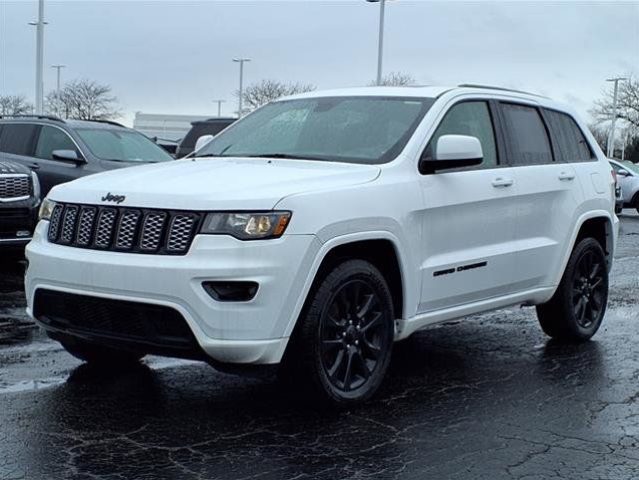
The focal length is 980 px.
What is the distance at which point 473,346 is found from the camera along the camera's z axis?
23.6 feet

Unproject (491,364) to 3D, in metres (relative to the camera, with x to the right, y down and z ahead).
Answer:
(1.16, 0.84, 6.63)

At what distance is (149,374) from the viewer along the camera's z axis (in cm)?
601

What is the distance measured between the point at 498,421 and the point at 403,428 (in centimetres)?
54

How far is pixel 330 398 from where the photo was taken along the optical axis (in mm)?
5121

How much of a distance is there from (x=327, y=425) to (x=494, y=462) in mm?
926

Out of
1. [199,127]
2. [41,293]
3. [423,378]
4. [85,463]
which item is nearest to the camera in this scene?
[85,463]

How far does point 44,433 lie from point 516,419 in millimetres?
2433

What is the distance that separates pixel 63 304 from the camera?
16.8 feet

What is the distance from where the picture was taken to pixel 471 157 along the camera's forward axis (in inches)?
226

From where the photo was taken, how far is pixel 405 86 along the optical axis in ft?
21.3

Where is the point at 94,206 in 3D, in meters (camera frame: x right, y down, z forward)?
(-1.16, -0.17, 5.09)

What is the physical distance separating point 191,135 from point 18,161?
18.8 ft

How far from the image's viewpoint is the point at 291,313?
15.9ft

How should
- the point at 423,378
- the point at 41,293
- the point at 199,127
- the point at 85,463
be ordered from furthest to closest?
the point at 199,127 → the point at 423,378 → the point at 41,293 → the point at 85,463

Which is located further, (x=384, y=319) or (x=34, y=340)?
(x=34, y=340)

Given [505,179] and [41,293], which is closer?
[41,293]

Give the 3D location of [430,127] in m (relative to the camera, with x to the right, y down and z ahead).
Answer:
(0.67, -0.68, 5.92)

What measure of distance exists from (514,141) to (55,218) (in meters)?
3.14

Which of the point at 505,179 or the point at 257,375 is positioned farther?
the point at 505,179

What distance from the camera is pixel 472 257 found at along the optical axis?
601 centimetres

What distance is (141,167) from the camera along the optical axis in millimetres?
5792

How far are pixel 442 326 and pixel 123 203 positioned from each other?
3716 millimetres
